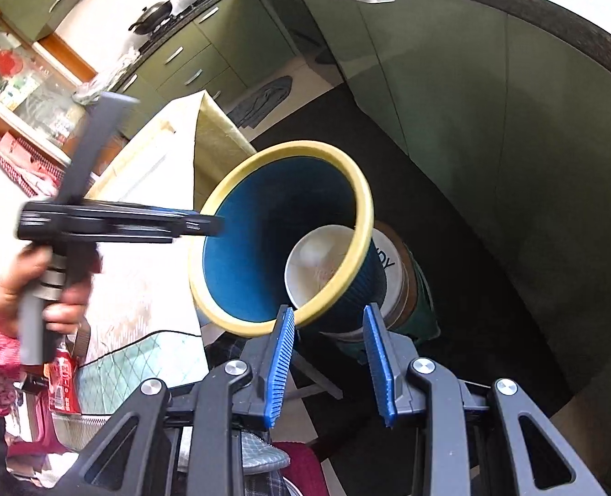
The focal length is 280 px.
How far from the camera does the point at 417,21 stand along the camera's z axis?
0.333 meters

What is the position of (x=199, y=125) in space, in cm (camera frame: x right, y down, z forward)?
(-21.3, -24.0, 49.1)

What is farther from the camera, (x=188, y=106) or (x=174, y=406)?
(x=188, y=106)

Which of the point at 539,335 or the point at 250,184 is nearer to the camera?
the point at 250,184

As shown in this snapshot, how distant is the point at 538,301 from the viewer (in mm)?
498

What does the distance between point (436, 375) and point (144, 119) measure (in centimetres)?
208.0

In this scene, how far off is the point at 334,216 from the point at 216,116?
0.317m

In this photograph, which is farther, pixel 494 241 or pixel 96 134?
pixel 494 241

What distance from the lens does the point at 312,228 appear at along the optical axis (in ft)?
1.358

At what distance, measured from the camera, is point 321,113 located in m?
1.291

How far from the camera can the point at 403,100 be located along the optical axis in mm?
652

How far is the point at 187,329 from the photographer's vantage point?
0.253 metres

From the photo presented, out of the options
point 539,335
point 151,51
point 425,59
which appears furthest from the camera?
point 151,51

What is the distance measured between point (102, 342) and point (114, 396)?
0.260 feet

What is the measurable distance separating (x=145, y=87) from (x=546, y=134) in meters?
1.962

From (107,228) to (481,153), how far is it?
0.579 m

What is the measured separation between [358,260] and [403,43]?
49.8cm

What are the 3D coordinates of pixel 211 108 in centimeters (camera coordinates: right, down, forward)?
(-18.2, -26.4, 46.9)

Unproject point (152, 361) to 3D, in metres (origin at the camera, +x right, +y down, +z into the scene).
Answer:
(-0.148, 0.108, 0.227)

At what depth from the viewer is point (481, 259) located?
69.1cm

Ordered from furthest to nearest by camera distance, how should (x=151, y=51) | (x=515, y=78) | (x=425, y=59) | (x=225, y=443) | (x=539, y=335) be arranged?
(x=151, y=51), (x=539, y=335), (x=425, y=59), (x=515, y=78), (x=225, y=443)

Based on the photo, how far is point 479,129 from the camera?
403 mm

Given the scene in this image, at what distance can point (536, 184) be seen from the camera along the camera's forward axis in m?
0.325
